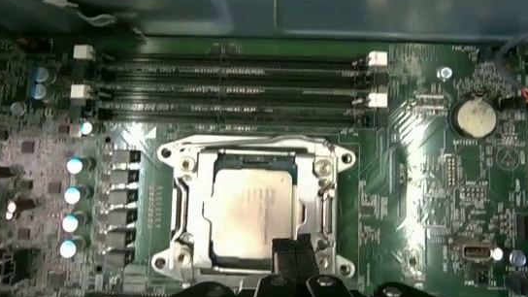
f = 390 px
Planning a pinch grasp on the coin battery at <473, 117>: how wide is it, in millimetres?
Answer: 24 millimetres.
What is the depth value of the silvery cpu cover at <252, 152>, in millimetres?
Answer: 196 millimetres.
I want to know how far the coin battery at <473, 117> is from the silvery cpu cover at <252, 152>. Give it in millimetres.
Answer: 114 millimetres.
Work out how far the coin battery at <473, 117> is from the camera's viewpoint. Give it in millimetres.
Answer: 196 millimetres.
